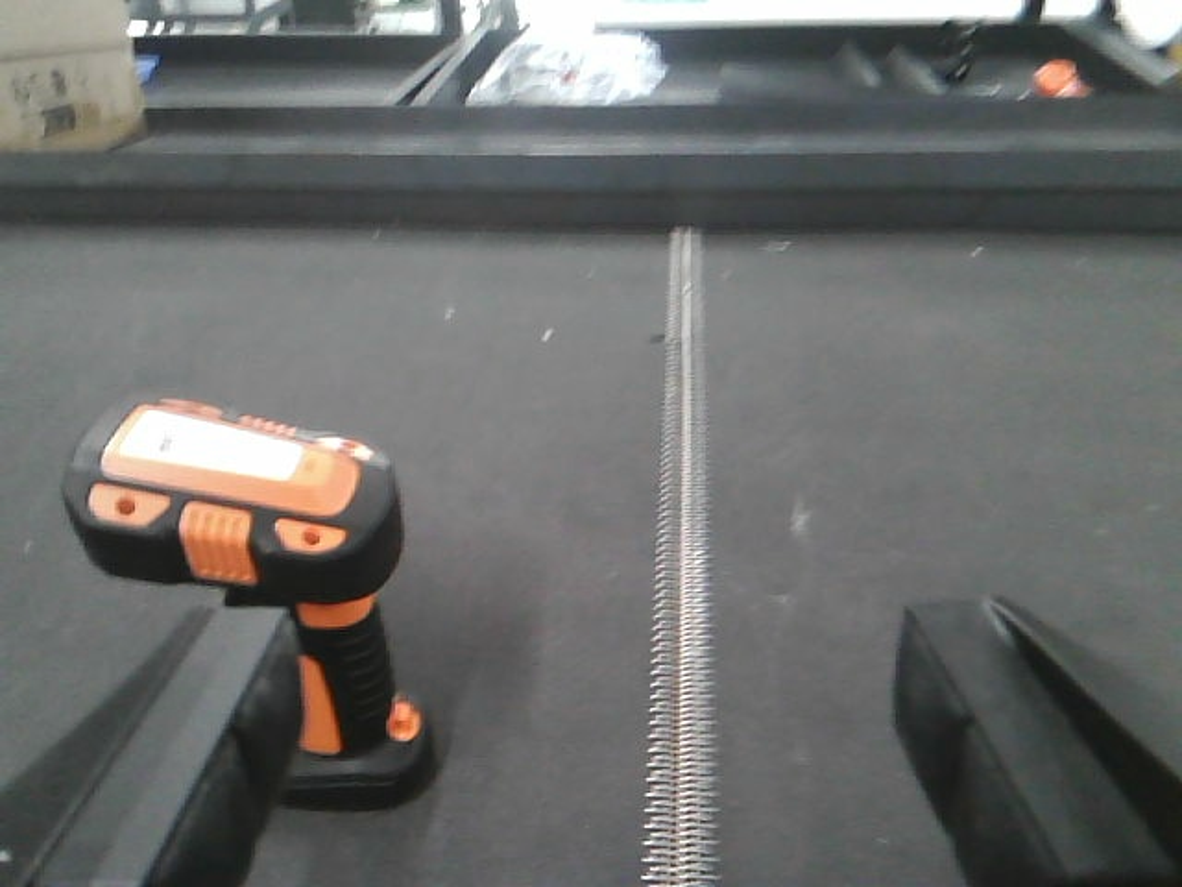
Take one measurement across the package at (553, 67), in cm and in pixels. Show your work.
Real size ≈ 31.7 cm
Opposite edges: (490, 67), (665, 67)
Size in pixels = 665 − 490 = 175 px
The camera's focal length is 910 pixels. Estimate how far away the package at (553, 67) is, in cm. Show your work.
Distance = focal length × real size / size in pixels = 910 × 31.7 / 175 = 164.8 cm
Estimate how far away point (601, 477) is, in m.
0.59
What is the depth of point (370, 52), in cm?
185.9
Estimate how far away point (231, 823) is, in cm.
9.0
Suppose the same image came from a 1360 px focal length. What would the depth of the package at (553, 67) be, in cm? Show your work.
Distance = focal length × real size / size in pixels = 1360 × 31.7 / 175 = 246.4 cm
